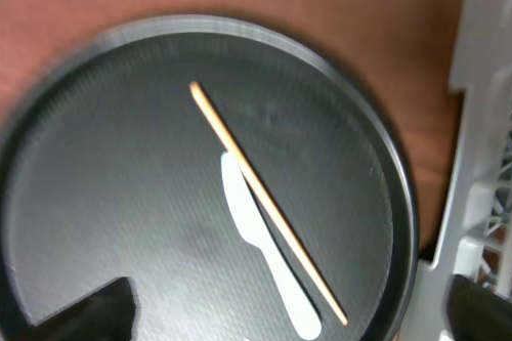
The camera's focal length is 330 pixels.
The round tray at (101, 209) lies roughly 247 millimeters from the fingertips.
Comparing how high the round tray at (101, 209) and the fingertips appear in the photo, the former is higher.
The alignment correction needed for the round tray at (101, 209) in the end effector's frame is 162 millimeters to the left and 67 millimeters down.
